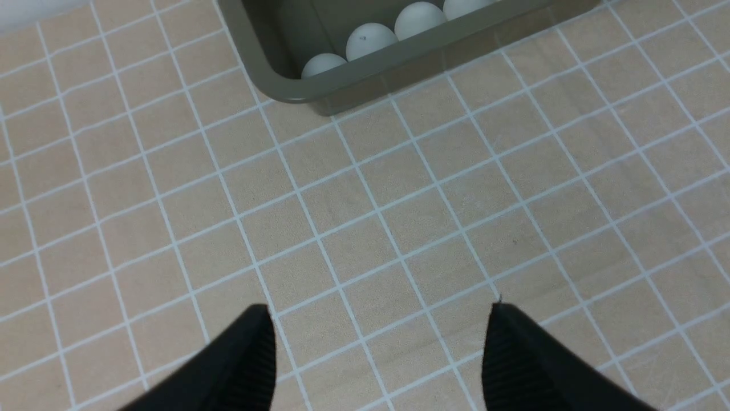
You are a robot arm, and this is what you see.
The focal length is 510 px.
How far off is the spot at pixel <19, 227> from whoever took this picture?
about 14.9 inches
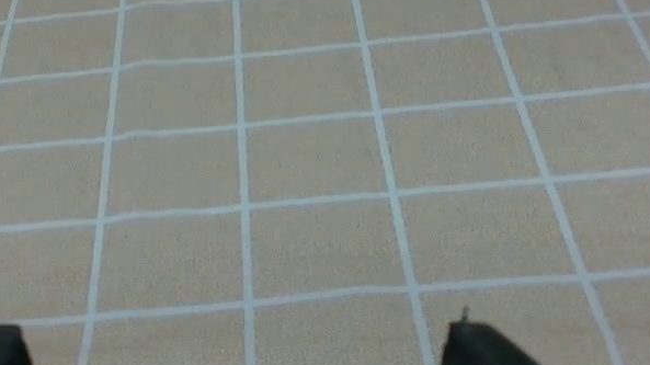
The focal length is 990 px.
How far off is the spot at pixel <523, 247> from whoever took this picture?
about 11.8 inches
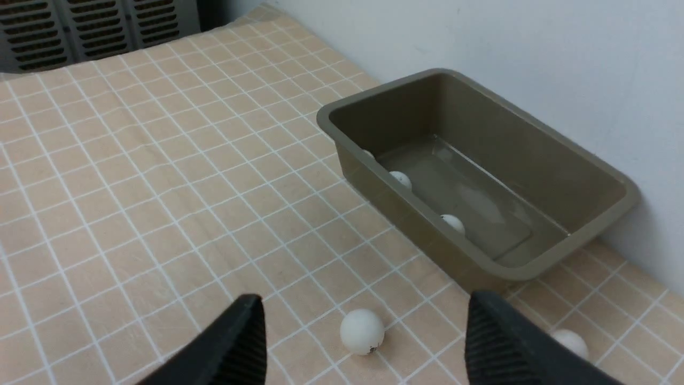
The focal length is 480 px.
How far off is the spot at pixel <58, 62> from whoever took this picture?
about 35.6 inches
